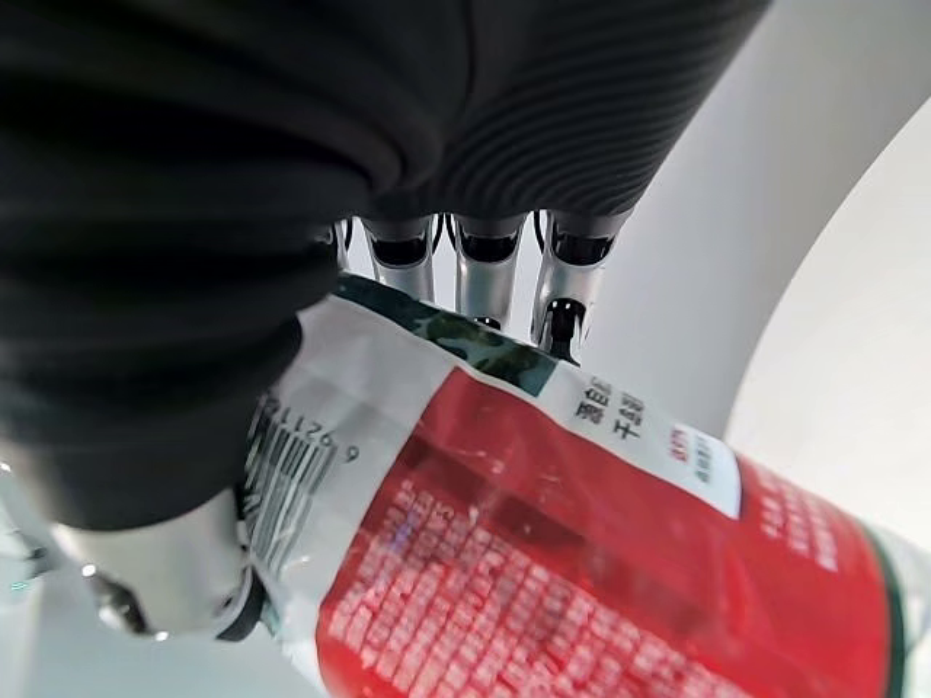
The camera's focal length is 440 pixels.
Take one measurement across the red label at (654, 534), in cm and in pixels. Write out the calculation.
Physical size ≈ 8.5 cm
Endpoints: (358, 534), (863, 534)
Apparent size = 863 − 358 = 505 px
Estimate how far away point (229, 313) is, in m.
0.05
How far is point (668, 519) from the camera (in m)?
0.07
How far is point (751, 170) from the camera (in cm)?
58.6
